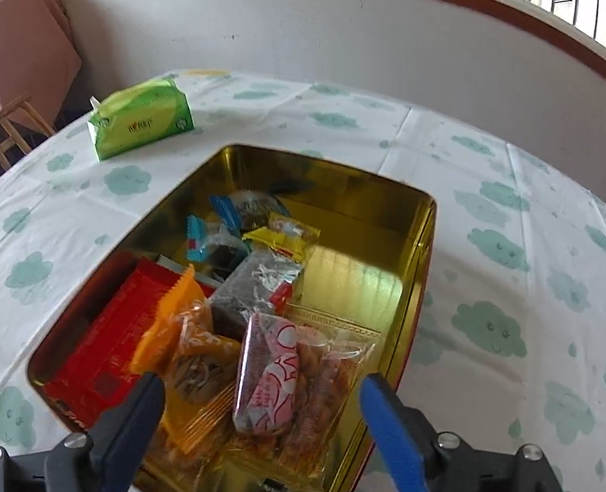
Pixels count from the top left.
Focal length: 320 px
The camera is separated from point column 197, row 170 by 23 cm.
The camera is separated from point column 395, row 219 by 25 cm.
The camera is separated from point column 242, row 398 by 12 cm.
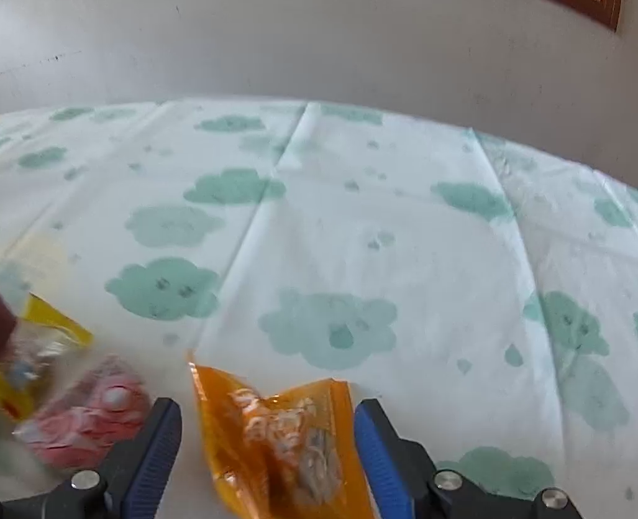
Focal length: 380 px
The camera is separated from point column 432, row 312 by 19 cm.
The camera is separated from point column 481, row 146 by 36 cm.
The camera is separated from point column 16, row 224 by 23 cm.
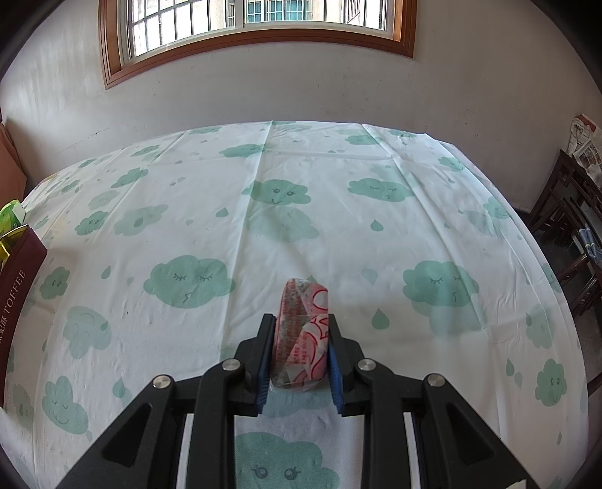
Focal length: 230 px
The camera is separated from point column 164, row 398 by 5 cm.
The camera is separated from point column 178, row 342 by 12 cm.
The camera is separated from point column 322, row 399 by 10 cm.
